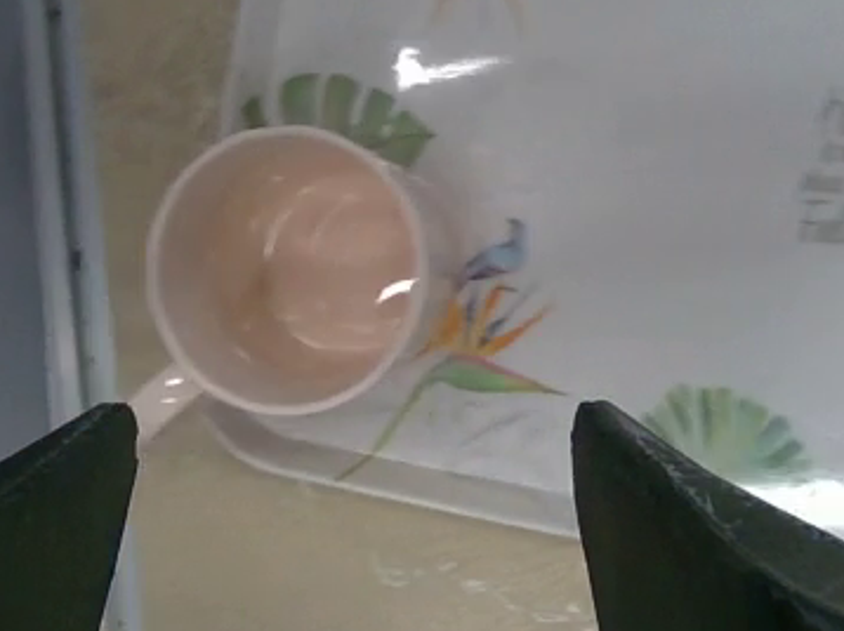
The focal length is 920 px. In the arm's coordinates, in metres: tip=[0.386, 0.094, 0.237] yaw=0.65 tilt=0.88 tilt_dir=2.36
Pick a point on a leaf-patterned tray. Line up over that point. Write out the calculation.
Leaf-patterned tray: pixel (746, 20)
Spot straight below the gripper: (468, 352)
Error right in the image ≈ 0.104 m
Error up in the image ≈ 0.124 m
Image right, in the arm's axes = (cos(yaw), sin(yaw)) = (cos(0.65), sin(0.65)) = (0.796, 0.605)
Image up, in the arm's axes = (-sin(yaw), cos(yaw)) = (-0.605, 0.796)
Move = error right × image right + error up × image up = 0.104 × (0.796, 0.605) + 0.124 × (-0.605, 0.796) = (0.008, 0.162) m
Goal = tip + move = (0.386, 0.094) + (0.008, 0.162) = (0.394, 0.256) m
Distance to move = √(0.008² + 0.162²) = 0.162 m
Lined up already (within 0.02 m)? 0.162 ≥ 0.02, so no
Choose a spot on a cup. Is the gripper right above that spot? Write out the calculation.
Cup: pixel (300, 260)
Spot straight below the gripper: (468, 352)
Error right in the image ≈ -0.066 m
Error up in the image ≈ 0.037 m
Image right, in the arm's axes = (cos(yaw), sin(yaw)) = (cos(0.65), sin(0.65)) = (0.796, 0.605)
Image up, in the arm's axes = (-sin(yaw), cos(yaw)) = (-0.605, 0.796)
Move = error right × image right + error up × image up = -0.066 × (0.796, 0.605) + 0.037 × (-0.605, 0.796) = (-0.075, -0.010) m
Goal = tip + move = (0.386, 0.094) + (-0.075, -0.010) = (0.311, 0.084) m
Distance to move = √((-0.075)² + (-0.010)²) = 0.076 m
Lined up (within 0.02 m)? 0.076 ≥ 0.02, so no
